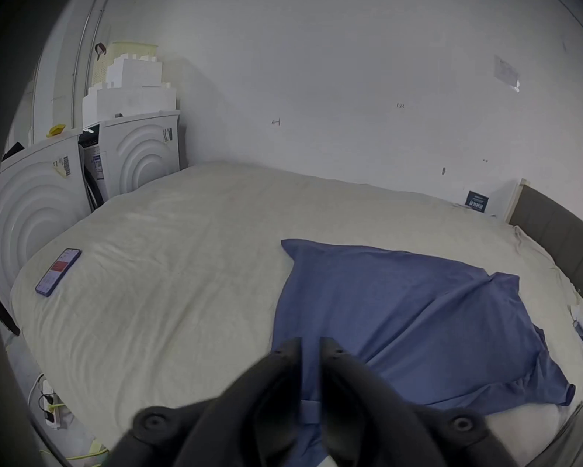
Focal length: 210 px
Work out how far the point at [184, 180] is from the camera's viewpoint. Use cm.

Roughly 81.8 centimetres.

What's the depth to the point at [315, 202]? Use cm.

That's 71.6 centimetres.

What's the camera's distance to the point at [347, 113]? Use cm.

Its depth is about 96.6 centimetres.

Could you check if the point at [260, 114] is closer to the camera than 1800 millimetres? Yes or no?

Yes.

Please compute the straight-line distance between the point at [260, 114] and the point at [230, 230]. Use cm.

Roughly 87.0 centimetres in a straight line.

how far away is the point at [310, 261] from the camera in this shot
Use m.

It's 0.413 metres away.

